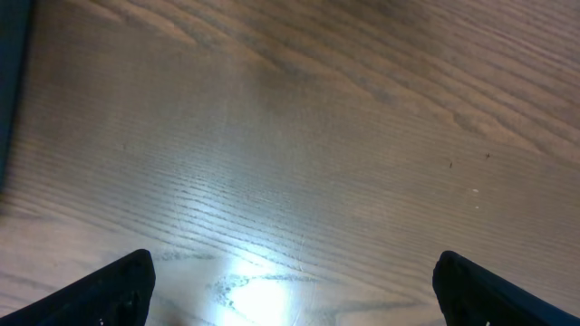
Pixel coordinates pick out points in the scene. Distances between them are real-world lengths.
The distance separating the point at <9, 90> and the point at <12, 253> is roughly 14.8 cm.
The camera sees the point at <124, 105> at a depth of 25.2 cm.
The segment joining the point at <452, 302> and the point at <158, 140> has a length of 24.8 cm.
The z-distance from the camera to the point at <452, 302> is 8.5 cm.
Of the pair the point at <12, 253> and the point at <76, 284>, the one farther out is the point at <12, 253>.
